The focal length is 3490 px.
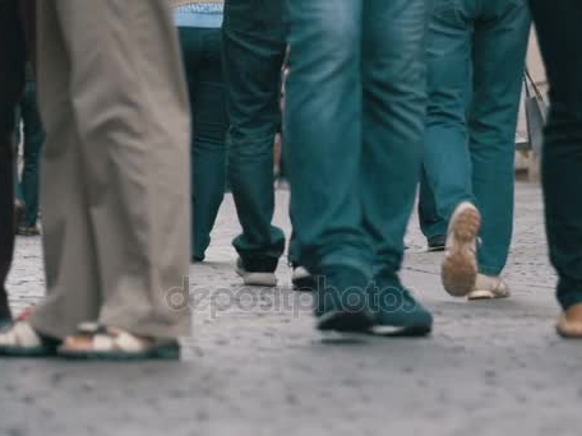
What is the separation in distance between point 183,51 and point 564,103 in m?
5.67

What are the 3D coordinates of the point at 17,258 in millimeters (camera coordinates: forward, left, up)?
(15867, 1246, -183)

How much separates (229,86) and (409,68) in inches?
165

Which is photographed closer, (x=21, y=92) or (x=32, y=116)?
(x=21, y=92)

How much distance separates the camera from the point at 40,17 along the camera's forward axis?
7.77 metres

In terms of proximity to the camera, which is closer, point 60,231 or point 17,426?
point 17,426

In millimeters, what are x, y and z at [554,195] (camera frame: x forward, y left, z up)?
(8961, -678, 57)

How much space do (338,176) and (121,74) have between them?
49.0 inches

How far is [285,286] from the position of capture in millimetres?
12852

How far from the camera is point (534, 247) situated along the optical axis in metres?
17.3

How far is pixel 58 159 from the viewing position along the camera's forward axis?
783 cm

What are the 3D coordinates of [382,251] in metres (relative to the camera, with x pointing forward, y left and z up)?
(8.79, -0.23, -0.09)

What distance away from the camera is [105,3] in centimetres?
748

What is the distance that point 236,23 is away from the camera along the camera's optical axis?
41.2 ft

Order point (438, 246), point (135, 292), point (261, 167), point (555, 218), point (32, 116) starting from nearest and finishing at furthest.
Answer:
point (135, 292) < point (555, 218) < point (261, 167) < point (438, 246) < point (32, 116)

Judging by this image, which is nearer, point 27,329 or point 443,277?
point 27,329

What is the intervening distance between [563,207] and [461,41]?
3367mm

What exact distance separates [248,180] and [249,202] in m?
0.10

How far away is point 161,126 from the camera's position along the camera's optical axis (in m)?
7.55

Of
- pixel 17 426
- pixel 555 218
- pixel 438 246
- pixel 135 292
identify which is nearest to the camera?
pixel 17 426

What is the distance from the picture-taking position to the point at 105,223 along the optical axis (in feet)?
24.7

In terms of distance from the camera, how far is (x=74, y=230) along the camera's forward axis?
7668 millimetres

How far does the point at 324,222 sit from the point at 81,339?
4.02ft
